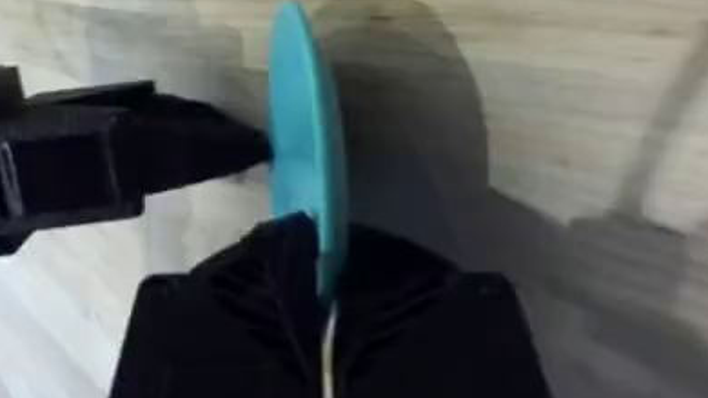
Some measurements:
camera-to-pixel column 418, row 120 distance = 21.6 cm.
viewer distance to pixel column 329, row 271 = 16.3 cm.
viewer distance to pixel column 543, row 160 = 18.7 cm.
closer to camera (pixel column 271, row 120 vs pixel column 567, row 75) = Pixel column 567, row 75.
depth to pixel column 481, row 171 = 20.2 cm.
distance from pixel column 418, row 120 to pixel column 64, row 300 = 39.5 cm.
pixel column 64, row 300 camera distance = 50.7 cm.
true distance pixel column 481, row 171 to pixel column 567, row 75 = 3.9 cm.
